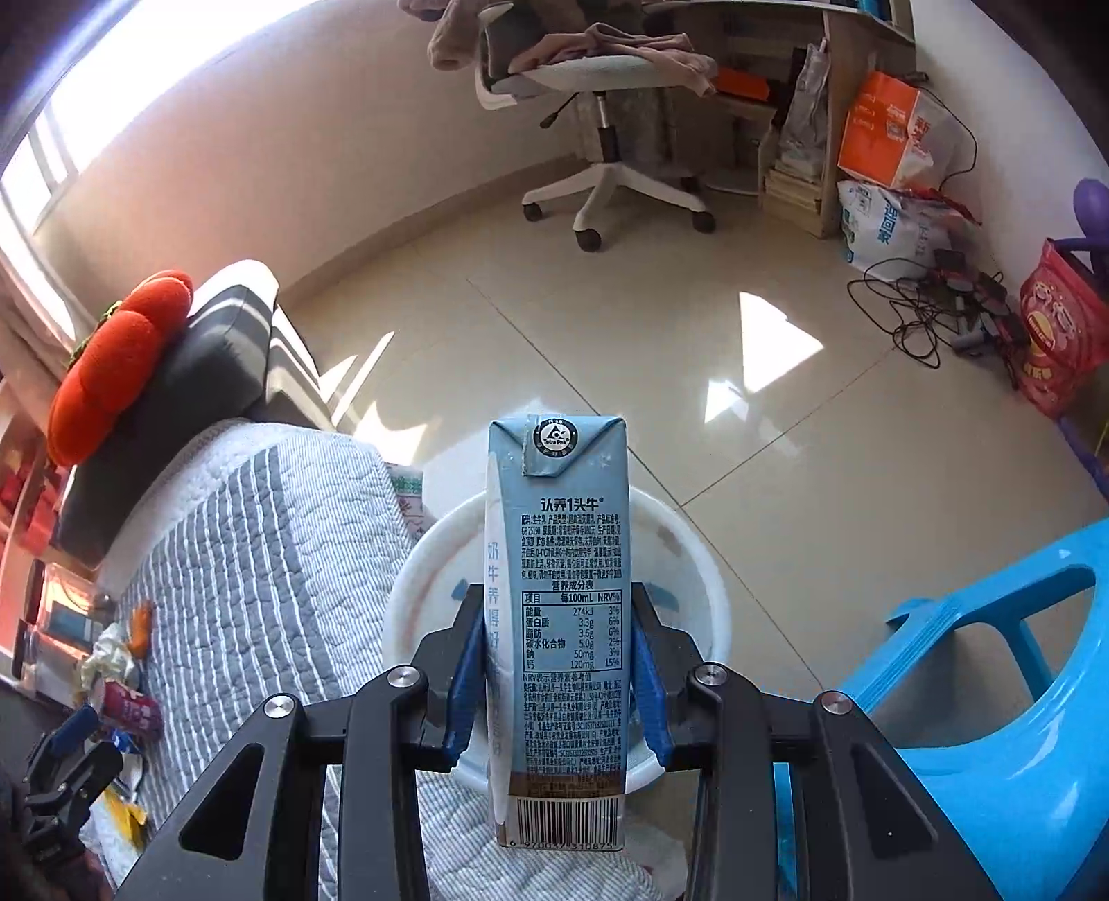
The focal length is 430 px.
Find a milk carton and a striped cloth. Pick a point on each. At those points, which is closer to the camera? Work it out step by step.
Milk carton: at (556, 489), depth: about 10.2 cm
Striped cloth: at (267, 583), depth: about 30.6 cm
Compare the depths: 10.2 < 30.6
Closer: milk carton
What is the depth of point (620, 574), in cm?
9.9
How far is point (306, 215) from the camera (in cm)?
106.1
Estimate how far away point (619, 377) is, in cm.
72.1
